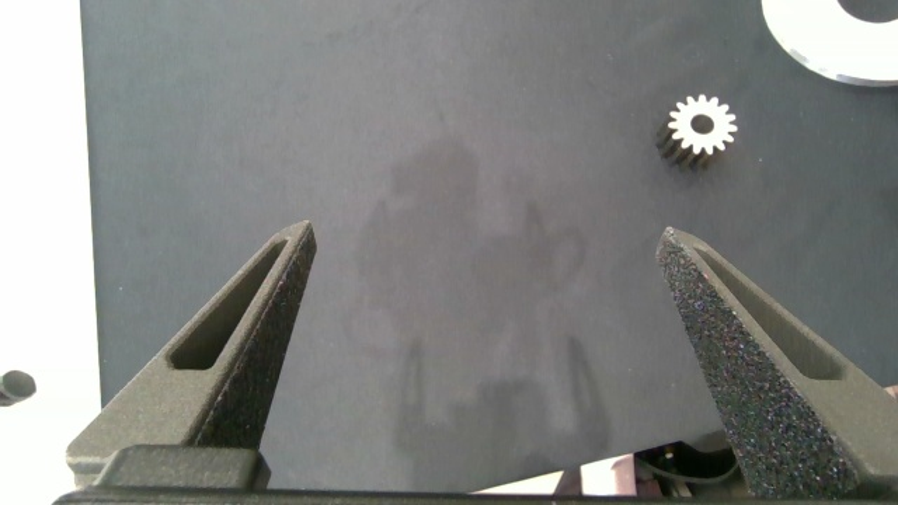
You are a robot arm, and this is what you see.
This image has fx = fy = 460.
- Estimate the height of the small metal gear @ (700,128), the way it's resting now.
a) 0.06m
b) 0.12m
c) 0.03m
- c)
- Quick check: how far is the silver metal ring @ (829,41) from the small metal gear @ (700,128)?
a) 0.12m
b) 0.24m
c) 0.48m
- a)
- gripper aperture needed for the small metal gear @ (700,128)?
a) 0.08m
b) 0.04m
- b)
